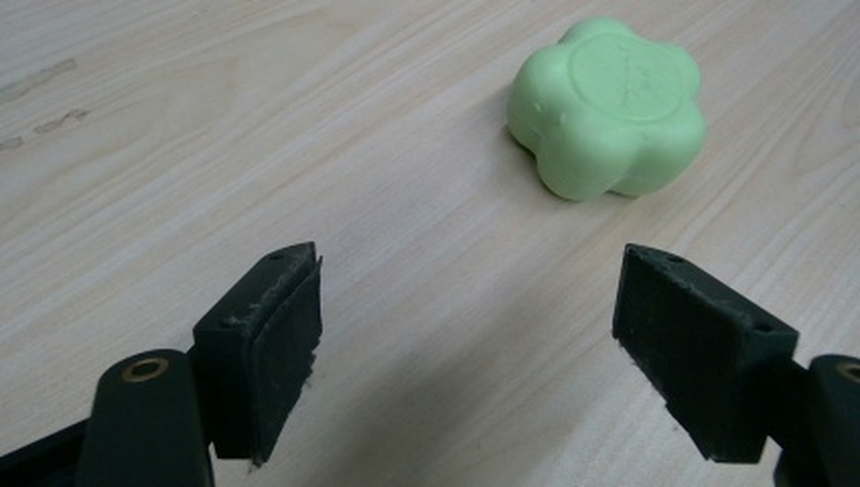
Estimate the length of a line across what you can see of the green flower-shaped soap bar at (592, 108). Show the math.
Real span ≈ 6.0 cm
Endpoints: (508, 117), (693, 99)
Span in the image = √((693 - 508)² + (117 - 99)²) = 186 px
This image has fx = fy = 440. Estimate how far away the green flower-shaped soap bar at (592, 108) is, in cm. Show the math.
Distance from the camera = focal length · real span / span in the image = 440 · 6.0 / 186 = 14.2 cm
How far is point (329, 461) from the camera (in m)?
0.127
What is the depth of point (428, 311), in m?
0.146
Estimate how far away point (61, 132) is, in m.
0.162
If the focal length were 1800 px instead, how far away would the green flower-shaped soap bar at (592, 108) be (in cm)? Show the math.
Distance from the camera = focal length · real span / span in the image = 1800 · 6.0 / 186 = 58.1 cm
